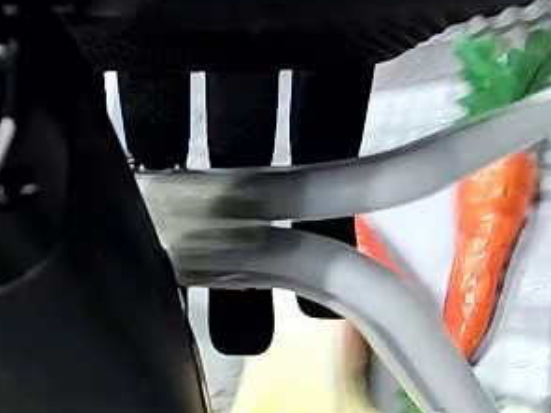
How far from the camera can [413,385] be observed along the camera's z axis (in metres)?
0.111

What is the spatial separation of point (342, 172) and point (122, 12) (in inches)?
2.28

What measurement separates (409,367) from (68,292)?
0.237ft

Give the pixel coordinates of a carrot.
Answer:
[494,249]

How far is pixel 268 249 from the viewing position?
98mm

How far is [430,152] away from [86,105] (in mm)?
75

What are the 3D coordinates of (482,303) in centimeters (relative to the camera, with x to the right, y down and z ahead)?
(11.0, 5.3, 32.3)

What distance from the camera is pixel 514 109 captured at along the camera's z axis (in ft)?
0.479

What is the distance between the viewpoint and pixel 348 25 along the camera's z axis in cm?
6.3

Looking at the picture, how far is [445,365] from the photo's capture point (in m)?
0.109

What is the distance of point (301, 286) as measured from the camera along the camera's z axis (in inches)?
3.89

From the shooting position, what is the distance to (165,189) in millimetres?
105

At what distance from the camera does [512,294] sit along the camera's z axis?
1.063ft

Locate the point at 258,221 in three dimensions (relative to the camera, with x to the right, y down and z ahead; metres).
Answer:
(-0.003, 0.003, 0.100)

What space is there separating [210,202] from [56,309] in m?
0.050
